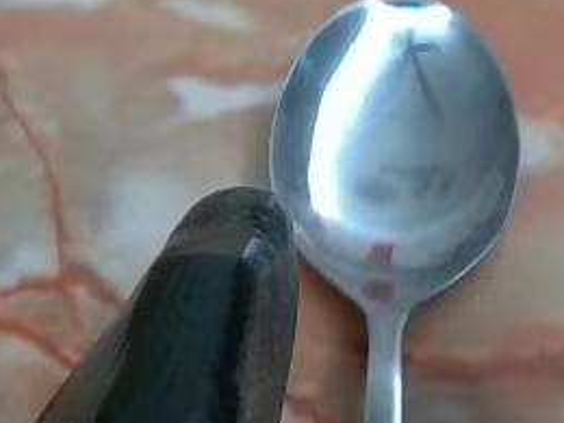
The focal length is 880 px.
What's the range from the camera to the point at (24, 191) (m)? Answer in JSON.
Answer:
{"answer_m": 0.160}
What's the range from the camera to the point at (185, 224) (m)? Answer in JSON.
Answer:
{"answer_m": 0.091}
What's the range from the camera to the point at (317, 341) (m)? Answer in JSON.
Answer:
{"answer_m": 0.133}
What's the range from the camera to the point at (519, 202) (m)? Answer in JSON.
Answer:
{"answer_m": 0.150}
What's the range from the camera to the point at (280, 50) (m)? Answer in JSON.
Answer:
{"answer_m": 0.185}
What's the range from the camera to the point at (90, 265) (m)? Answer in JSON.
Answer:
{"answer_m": 0.147}
